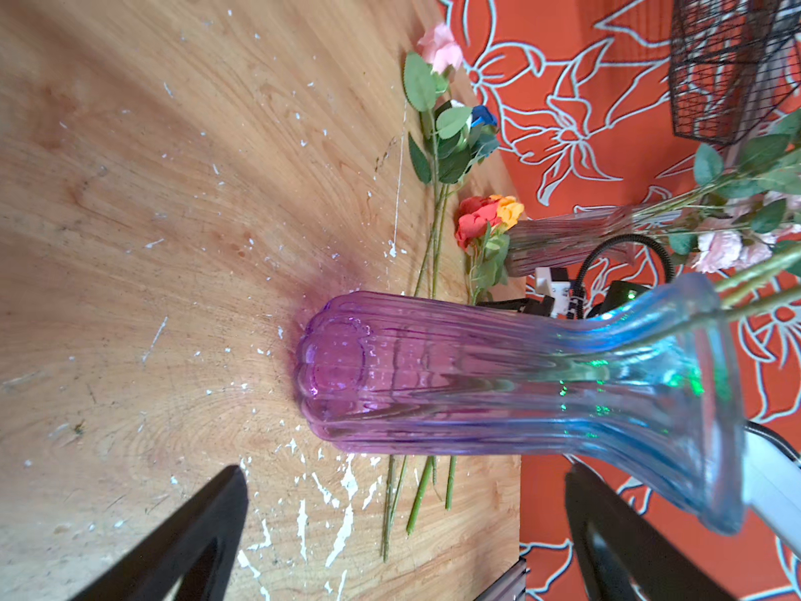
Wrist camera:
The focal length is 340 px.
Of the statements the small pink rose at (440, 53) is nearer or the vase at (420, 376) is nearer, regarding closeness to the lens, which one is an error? the small pink rose is nearer
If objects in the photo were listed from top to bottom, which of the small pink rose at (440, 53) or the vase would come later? the vase
